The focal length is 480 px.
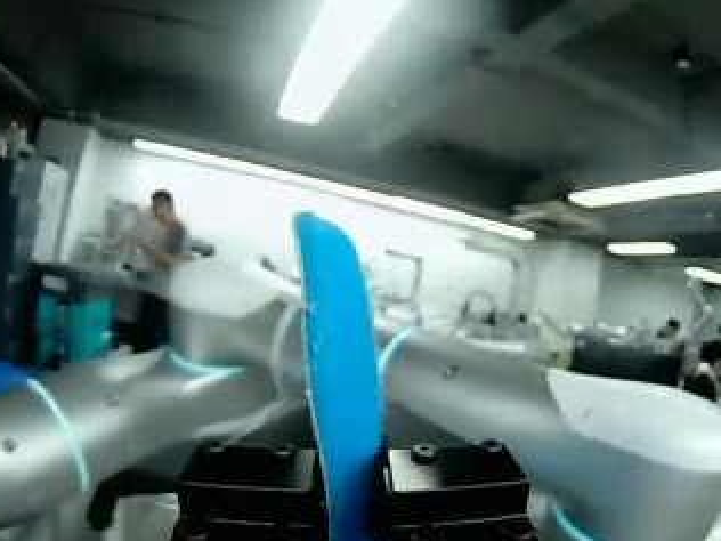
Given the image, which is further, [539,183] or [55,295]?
[539,183]

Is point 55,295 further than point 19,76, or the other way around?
point 19,76

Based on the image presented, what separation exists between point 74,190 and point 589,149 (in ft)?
19.11

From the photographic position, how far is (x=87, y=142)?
5.20m

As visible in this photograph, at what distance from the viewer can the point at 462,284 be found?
19.836 feet

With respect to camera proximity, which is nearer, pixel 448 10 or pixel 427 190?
pixel 448 10

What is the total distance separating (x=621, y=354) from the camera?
6.043 feet

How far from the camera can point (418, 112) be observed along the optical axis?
12.399 feet

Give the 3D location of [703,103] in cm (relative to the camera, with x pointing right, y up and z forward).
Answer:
(271.8, 124.0, 292.3)

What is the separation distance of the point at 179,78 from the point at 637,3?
445.8cm

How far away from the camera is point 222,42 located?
3.72 metres

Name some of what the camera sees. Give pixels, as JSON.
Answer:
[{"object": "insole", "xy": [338, 357]}]

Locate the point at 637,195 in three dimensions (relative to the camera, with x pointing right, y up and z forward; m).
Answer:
(2.318, 0.585, 3.522)

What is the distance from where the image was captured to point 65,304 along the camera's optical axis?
173.2cm

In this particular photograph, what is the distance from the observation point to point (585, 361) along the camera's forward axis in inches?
77.63

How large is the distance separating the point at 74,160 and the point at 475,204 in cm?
503.2

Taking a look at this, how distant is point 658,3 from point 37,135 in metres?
6.58

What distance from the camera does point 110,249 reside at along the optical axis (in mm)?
5279
